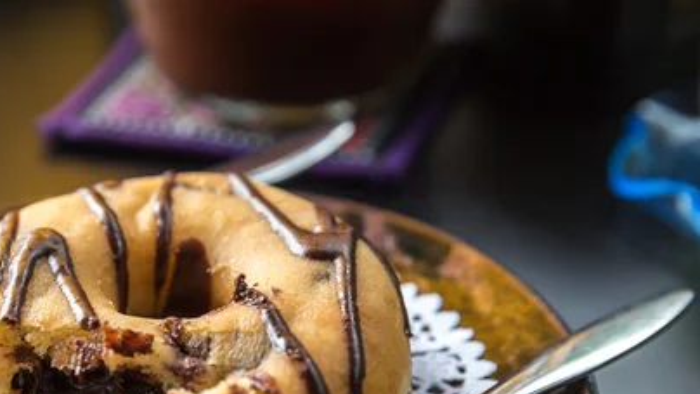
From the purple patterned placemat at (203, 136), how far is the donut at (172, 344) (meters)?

about 0.18 meters

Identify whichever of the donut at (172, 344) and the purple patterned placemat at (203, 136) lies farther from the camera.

the purple patterned placemat

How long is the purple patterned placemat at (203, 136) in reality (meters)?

about 0.11 meters

